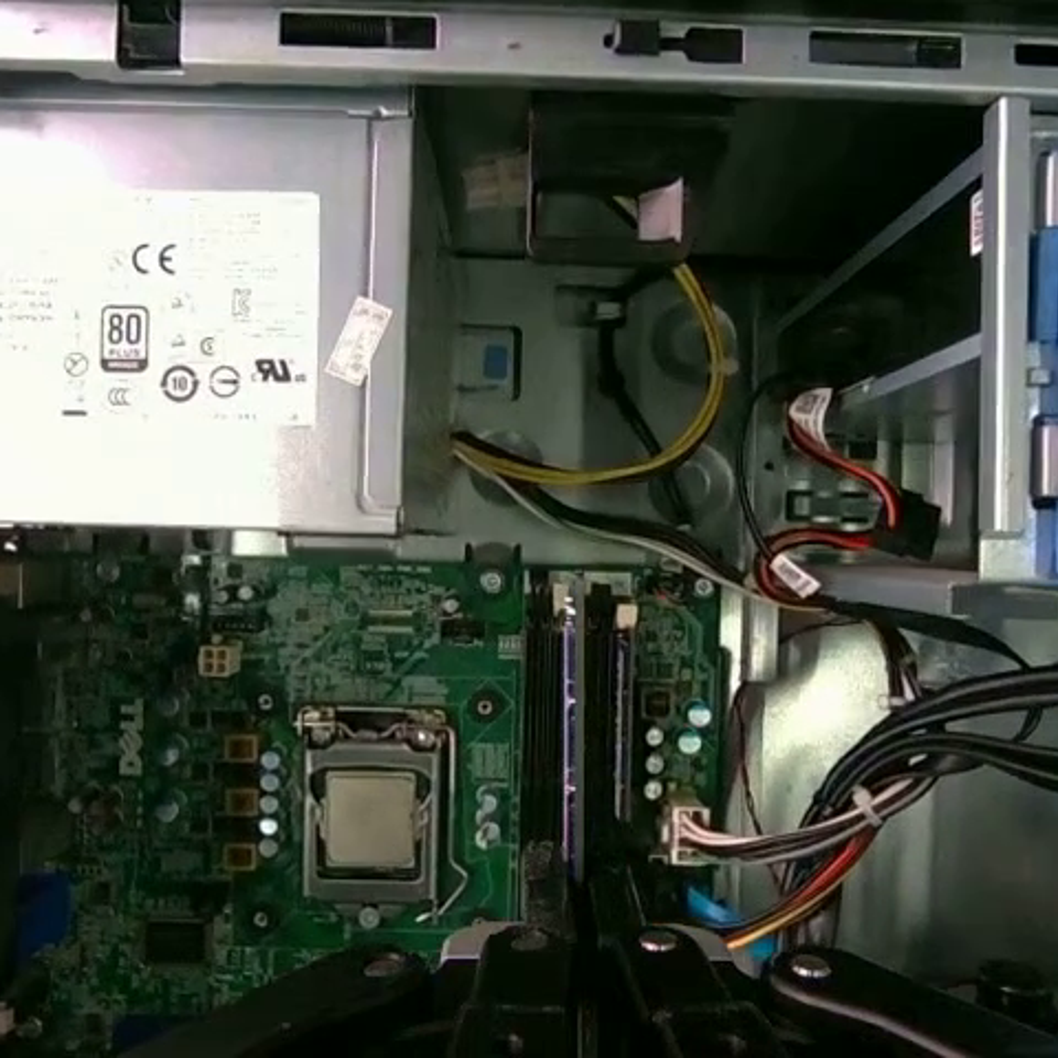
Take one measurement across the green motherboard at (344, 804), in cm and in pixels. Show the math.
True size ≈ 15.5 cm
Endpoints: (60, 804), (514, 804)
Size in the image = 514 - 60 = 454 px
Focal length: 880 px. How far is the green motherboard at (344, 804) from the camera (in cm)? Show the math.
Distance = focal length × true size / size in the image = 880 × 15.5 / 454 = 30.0 cm
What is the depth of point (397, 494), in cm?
15.8
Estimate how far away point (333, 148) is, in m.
0.16
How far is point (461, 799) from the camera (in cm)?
29.9
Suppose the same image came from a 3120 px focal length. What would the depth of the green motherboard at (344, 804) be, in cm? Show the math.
Distance = focal length × true size / size in the image = 3120 × 15.5 / 454 = 106.5 cm
